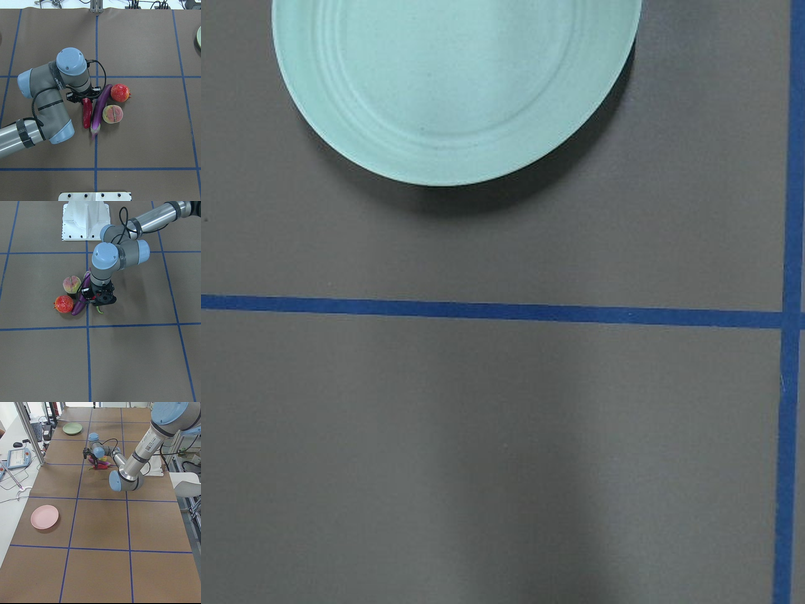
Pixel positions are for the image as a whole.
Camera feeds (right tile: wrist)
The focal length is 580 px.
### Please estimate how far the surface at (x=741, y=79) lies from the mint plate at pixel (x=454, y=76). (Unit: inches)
7.0 inches.

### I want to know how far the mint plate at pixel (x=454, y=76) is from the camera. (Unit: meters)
0.375 meters.

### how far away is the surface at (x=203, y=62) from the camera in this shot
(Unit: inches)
15.9 inches.

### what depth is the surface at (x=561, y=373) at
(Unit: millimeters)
370 millimeters.

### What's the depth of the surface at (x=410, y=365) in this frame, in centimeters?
38.2 centimeters.

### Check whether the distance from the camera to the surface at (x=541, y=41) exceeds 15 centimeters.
Yes.

